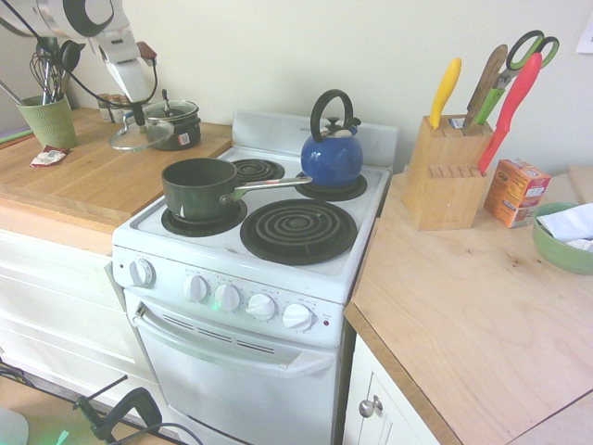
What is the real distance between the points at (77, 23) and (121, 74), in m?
0.114
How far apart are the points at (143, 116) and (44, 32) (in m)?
0.253
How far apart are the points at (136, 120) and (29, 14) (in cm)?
28.6
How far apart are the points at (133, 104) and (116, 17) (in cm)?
18.3
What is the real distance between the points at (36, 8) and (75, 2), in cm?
6.7
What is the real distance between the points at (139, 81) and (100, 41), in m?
0.095
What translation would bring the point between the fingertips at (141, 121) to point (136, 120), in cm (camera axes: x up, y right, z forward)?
-0.2, -0.4, -1.6
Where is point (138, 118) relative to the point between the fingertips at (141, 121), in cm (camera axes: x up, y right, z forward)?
0.4, 0.1, -1.8
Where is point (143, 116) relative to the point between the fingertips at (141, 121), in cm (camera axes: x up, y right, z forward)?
0.9, 1.1, -1.5
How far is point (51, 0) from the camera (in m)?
0.576
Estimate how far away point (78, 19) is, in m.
0.597
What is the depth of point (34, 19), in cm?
60.1
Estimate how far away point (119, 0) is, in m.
0.687
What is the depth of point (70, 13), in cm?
58.6
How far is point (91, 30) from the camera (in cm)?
62.3
